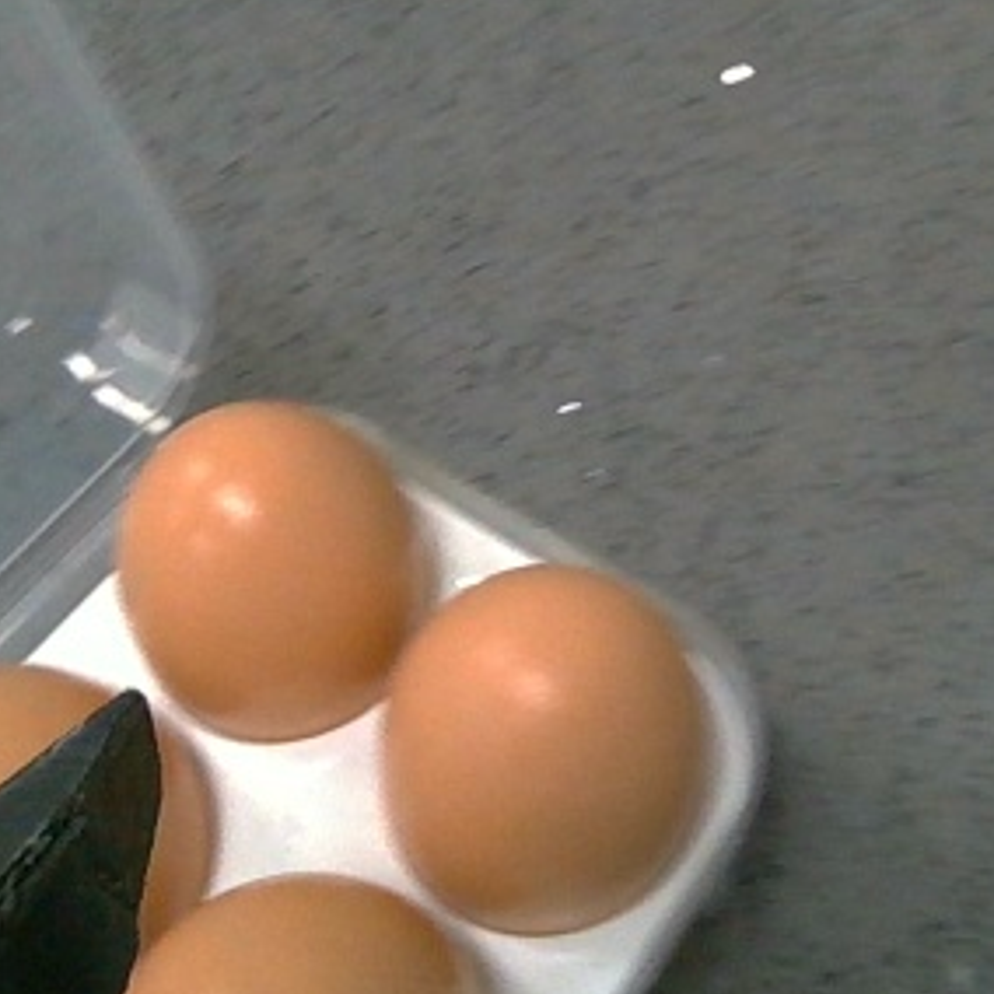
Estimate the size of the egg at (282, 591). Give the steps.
Physical size ≈ 4.4 cm
Endpoints: (196, 418), (346, 719)
Apparent size = √((346 - 196)² + (719 - 418)²) = 336 px
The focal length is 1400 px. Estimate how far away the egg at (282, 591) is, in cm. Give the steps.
Depth = focal length × physical size / apparent size = 1400 × 4.4 / 336 = 18.3 cm
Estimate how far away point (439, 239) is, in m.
0.283
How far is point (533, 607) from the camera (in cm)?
15.8
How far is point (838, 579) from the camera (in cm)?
22.8
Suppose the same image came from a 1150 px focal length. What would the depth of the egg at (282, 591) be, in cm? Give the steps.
Depth = focal length × physical size / apparent size = 1150 × 4.4 / 336 = 15.1 cm
